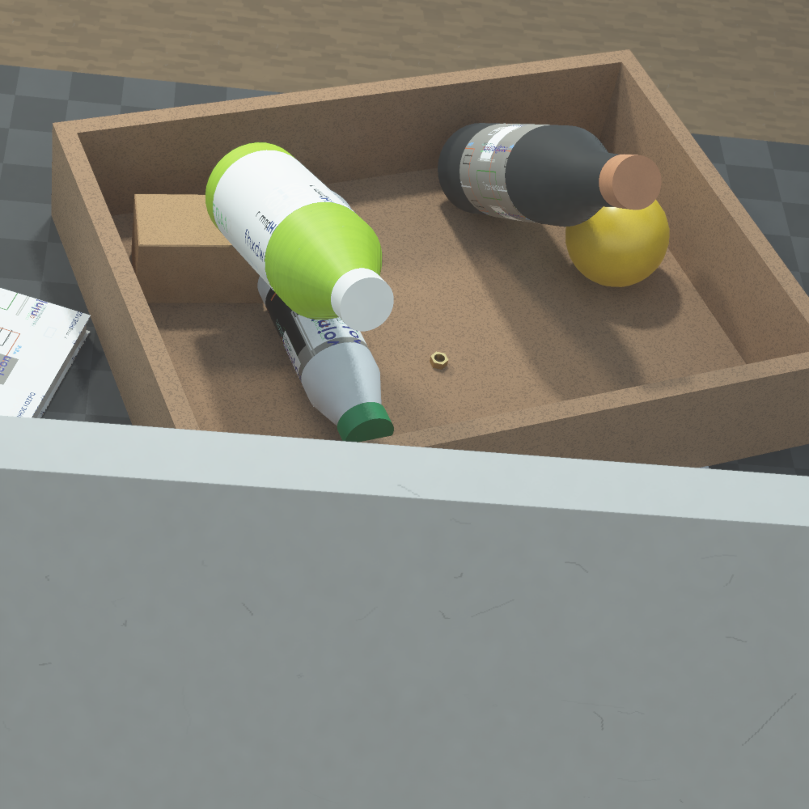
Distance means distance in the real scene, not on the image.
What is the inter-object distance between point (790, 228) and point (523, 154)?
27.1 centimetres

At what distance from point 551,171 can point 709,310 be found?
0.622ft

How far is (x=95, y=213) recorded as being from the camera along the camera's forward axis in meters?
1.08

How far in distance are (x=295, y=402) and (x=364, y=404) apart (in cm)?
6.0

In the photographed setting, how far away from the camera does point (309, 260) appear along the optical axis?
3.196ft

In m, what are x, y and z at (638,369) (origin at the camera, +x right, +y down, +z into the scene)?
(0.147, -0.022, 1.160)

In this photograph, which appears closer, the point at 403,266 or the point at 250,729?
the point at 250,729

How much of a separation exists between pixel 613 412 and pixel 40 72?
0.49 meters

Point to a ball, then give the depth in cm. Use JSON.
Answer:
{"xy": [619, 244], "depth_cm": 116.1}

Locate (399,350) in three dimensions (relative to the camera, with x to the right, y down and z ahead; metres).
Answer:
(-0.003, -0.033, 1.140)

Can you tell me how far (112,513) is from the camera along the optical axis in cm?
54.3

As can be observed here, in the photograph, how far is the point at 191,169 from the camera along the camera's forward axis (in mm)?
1179

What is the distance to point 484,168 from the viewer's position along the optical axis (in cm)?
114.7

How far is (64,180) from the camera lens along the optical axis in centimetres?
112.4

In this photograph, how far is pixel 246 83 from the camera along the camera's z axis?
2.29 meters

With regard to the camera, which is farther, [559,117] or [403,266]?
[559,117]

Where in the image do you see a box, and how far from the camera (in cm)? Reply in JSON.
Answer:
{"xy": [187, 254], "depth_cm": 110.9}

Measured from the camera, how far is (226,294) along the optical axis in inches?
44.82

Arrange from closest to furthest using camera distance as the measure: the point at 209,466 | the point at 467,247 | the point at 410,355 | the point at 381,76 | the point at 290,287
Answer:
the point at 209,466 < the point at 290,287 < the point at 410,355 < the point at 467,247 < the point at 381,76
